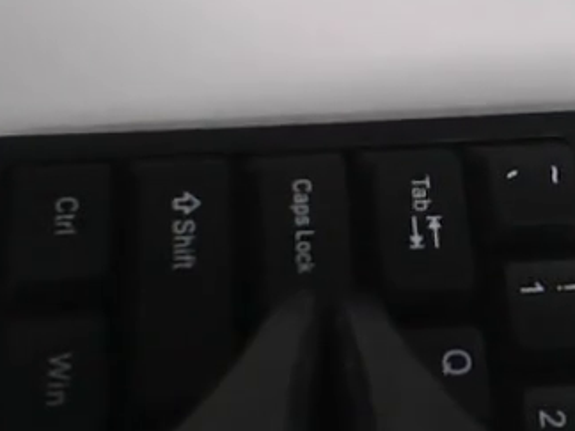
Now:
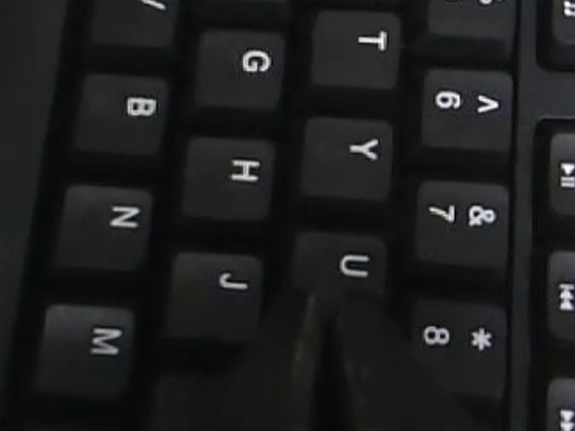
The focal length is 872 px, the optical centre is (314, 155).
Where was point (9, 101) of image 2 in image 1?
out of view
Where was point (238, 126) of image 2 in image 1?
out of view
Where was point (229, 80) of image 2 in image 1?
out of view
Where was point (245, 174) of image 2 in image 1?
out of view
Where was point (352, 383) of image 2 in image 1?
on the gripper
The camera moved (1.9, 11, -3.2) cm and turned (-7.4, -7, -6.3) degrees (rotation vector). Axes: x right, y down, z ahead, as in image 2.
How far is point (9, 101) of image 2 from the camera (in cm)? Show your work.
Match in image 1: out of view, so can't triangulate
Depth by eye ≈ 14.8 cm
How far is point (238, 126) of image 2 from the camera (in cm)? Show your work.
Match in image 1: out of view, so can't triangulate
Depth by eye ≈ 14.6 cm
